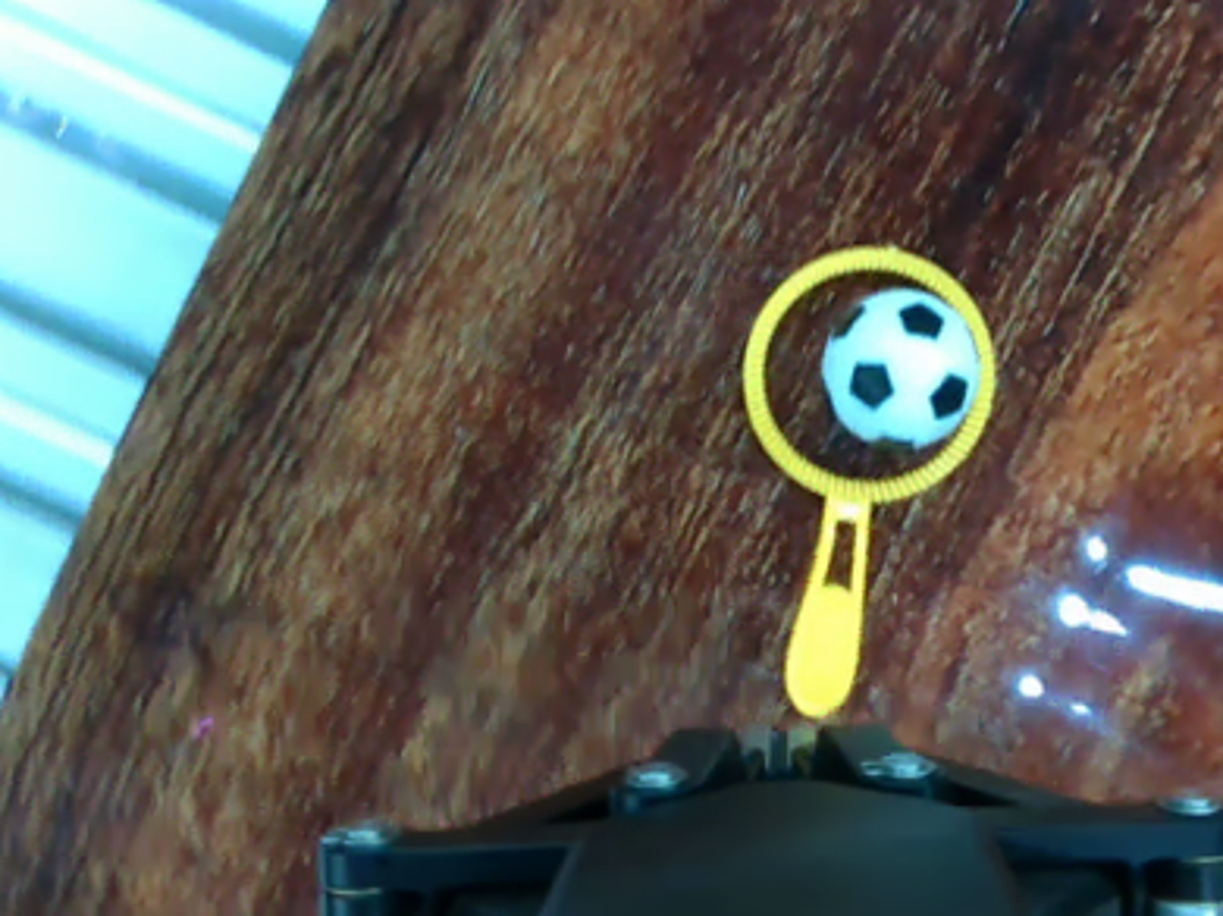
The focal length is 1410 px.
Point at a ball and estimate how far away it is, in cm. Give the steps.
Location: (898, 365)
Edges: (901, 290), (901, 447)
Span in the image = 447 - 290 = 157 px
True span ≈ 3.5 cm
Distance = focal length × true span / span in the image = 1410 × 3.5 / 157 = 31.4 cm
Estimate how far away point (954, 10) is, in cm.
33.7
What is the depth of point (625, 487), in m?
0.339
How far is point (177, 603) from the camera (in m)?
0.335
